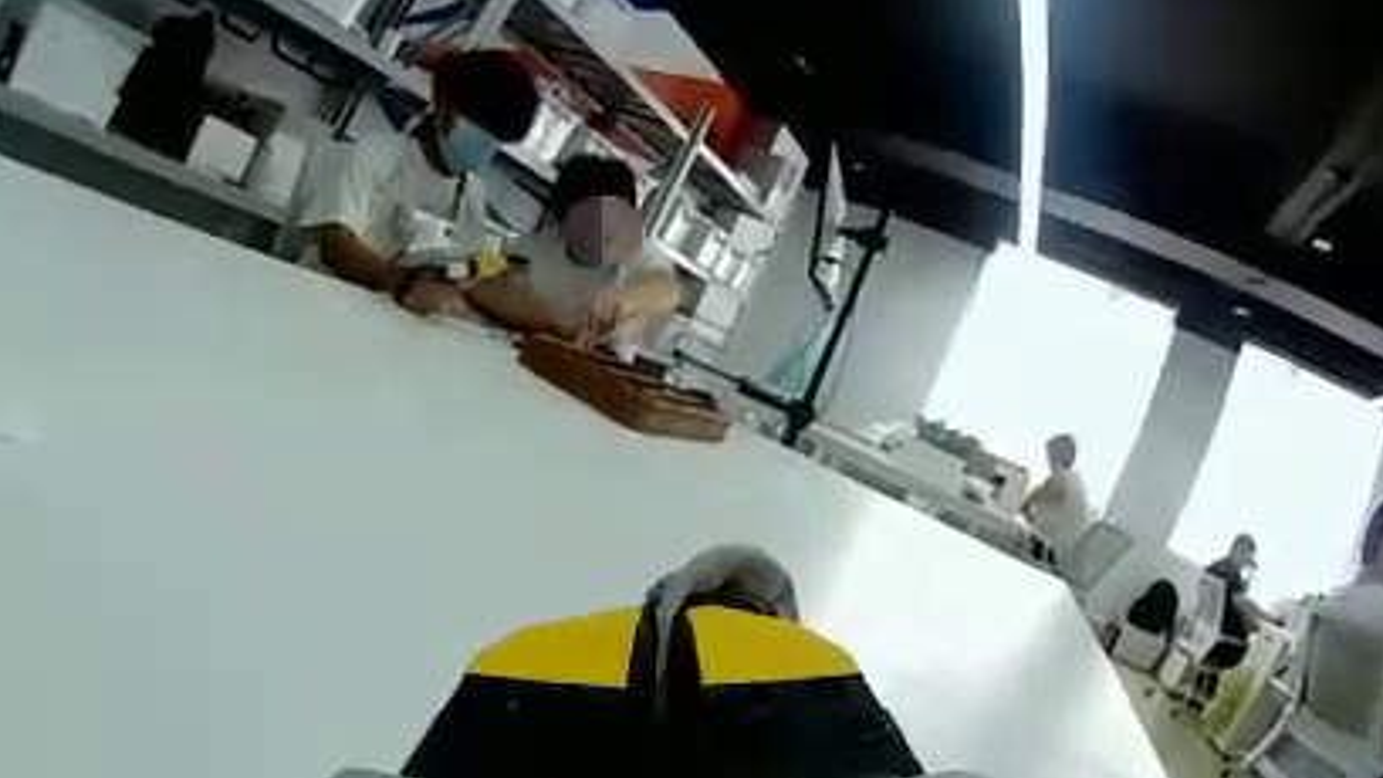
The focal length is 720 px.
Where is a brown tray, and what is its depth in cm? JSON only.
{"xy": [617, 390], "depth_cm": 103.2}
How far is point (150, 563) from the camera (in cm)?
20.2
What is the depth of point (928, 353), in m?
5.434
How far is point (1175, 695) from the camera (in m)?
3.339
